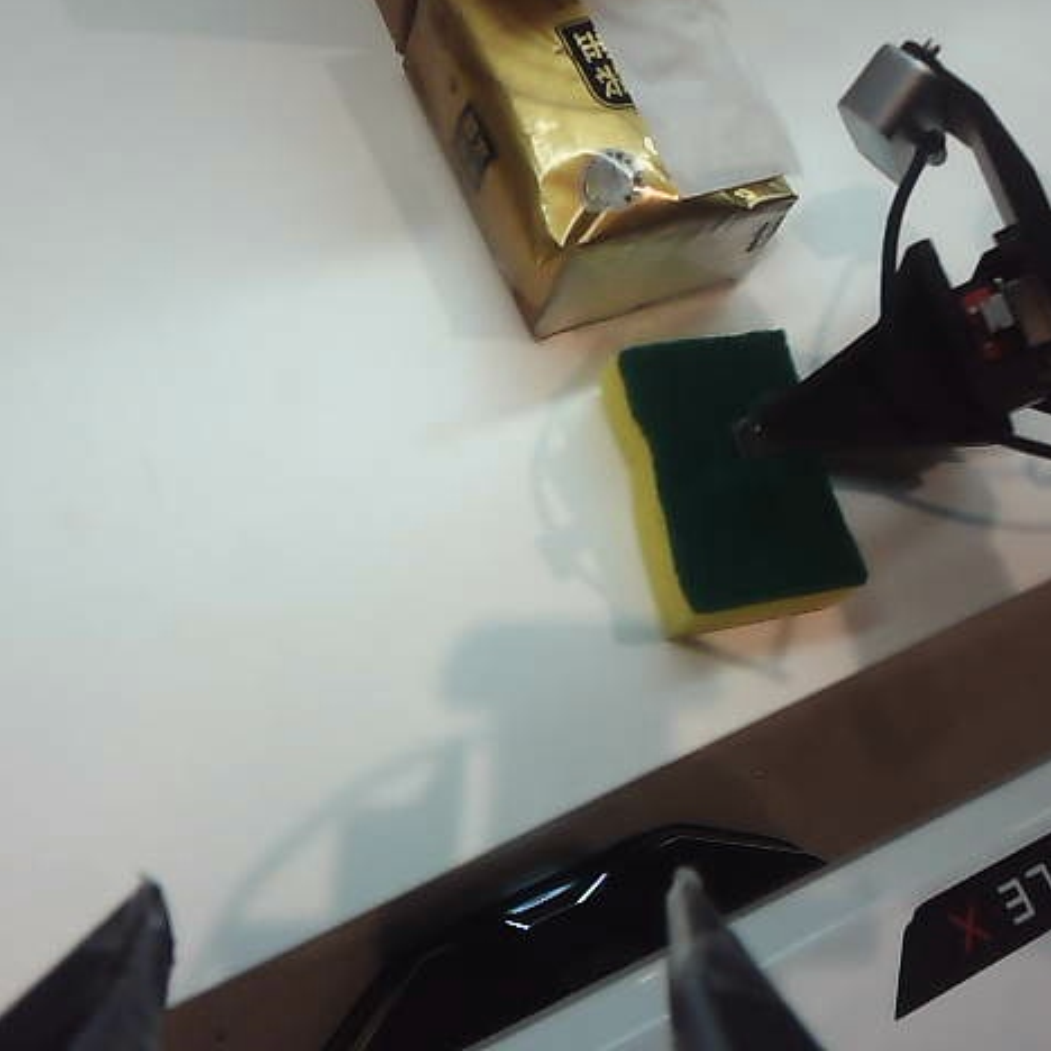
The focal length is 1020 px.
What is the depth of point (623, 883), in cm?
33.6
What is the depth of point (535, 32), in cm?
37.1
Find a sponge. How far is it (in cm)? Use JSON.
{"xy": [746, 540], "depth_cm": 35.5}
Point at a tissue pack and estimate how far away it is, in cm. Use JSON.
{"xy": [596, 236], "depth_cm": 35.3}
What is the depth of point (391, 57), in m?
0.433
